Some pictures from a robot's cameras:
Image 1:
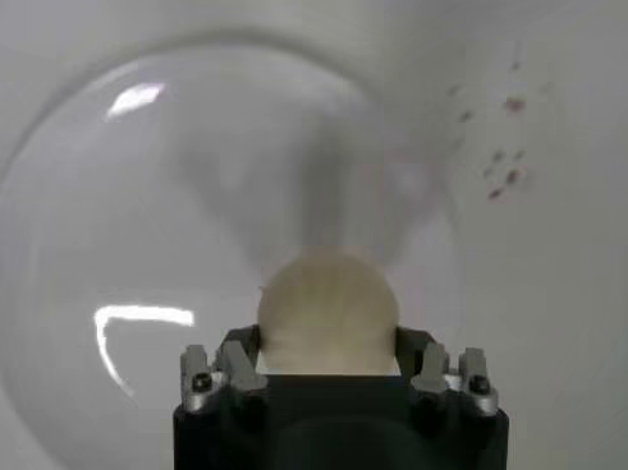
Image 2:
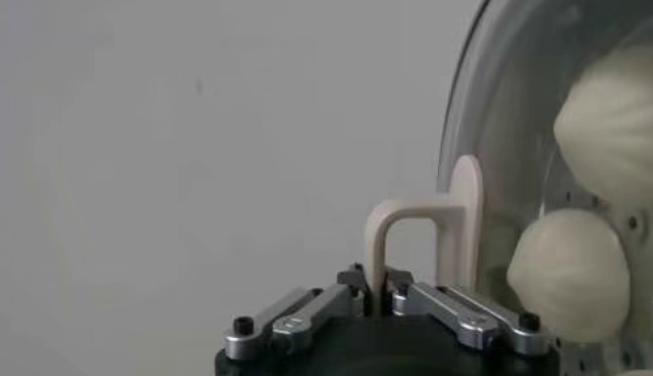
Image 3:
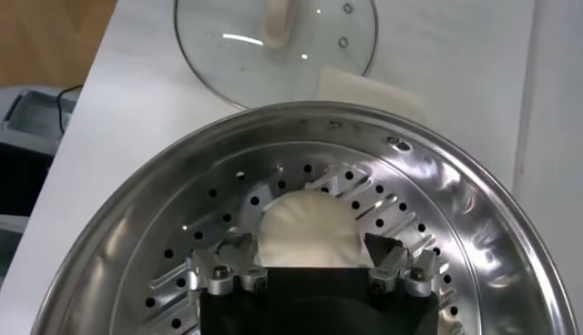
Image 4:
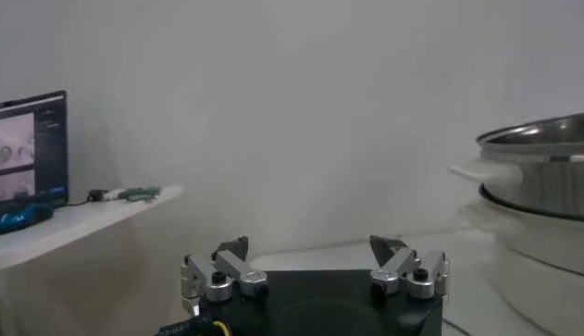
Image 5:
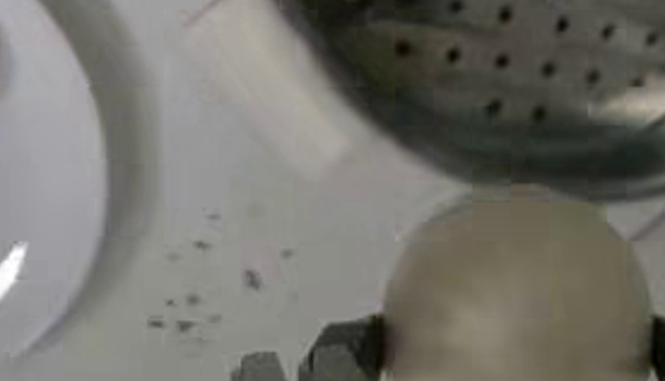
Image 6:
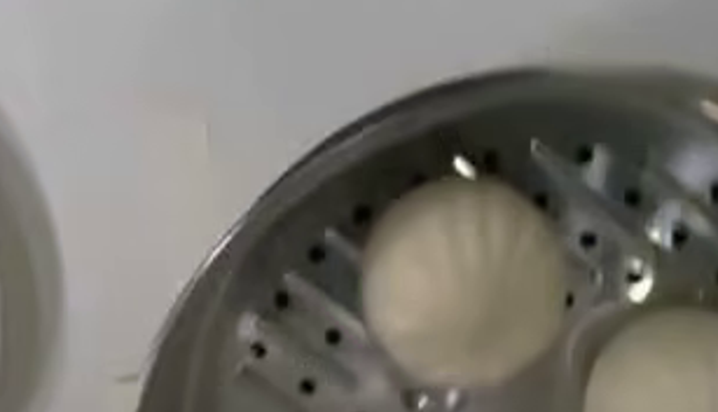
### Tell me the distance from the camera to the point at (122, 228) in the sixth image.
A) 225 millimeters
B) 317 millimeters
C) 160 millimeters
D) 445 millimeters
D

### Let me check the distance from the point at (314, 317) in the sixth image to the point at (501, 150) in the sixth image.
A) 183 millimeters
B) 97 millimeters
B

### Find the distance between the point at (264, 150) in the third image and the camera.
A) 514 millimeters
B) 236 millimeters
B

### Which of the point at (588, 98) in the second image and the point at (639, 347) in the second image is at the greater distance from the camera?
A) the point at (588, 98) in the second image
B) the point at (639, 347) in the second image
B

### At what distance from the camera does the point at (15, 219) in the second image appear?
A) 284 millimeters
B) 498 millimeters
B

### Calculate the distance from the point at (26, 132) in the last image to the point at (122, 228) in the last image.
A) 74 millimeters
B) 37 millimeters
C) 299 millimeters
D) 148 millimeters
A

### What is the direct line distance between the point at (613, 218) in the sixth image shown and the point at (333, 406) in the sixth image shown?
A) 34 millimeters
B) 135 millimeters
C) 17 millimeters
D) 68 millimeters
B

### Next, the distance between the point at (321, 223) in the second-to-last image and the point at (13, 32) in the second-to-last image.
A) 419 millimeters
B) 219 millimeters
B

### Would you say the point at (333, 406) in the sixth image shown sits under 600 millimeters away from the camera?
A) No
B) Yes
B

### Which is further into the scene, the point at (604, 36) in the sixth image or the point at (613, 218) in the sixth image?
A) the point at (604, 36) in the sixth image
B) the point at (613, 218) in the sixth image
A

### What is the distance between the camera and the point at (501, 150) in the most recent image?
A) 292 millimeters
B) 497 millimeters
A

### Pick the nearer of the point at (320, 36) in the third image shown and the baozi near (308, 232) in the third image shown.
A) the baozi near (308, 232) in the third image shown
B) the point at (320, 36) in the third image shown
A

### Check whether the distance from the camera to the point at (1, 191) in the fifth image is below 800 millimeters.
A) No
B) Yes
B

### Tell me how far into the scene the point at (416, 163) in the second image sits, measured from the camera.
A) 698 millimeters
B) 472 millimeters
B

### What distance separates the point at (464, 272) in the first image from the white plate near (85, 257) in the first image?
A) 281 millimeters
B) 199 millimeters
A

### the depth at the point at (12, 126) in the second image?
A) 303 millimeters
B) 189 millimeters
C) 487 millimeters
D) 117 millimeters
C

